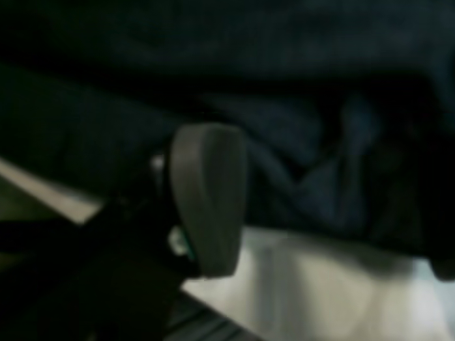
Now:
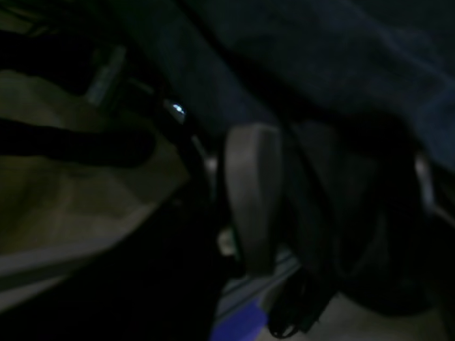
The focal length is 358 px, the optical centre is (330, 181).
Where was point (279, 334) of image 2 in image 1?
out of view
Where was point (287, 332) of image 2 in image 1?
out of view
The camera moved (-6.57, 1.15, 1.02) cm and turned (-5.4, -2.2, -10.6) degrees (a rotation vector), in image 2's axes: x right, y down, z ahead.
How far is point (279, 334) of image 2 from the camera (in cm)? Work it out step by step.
Same point in image 1: out of view, so can't triangulate
Depth by eye ≈ 88.4 cm
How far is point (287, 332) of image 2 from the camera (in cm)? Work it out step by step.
Same point in image 1: out of view, so can't triangulate
Depth by eye ≈ 89.4 cm
